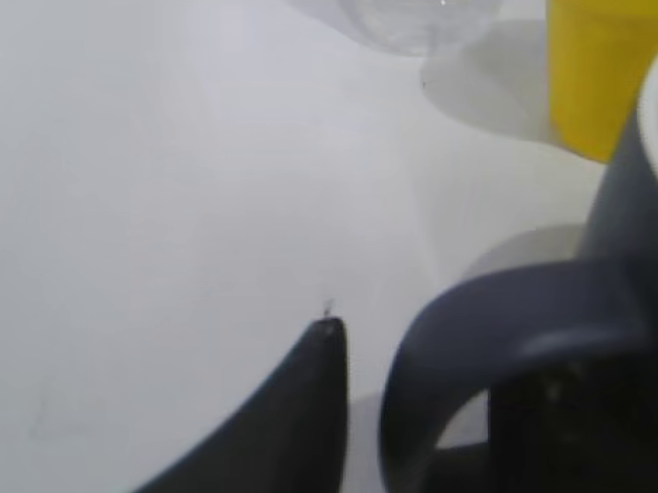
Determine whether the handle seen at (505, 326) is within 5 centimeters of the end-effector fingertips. Yes
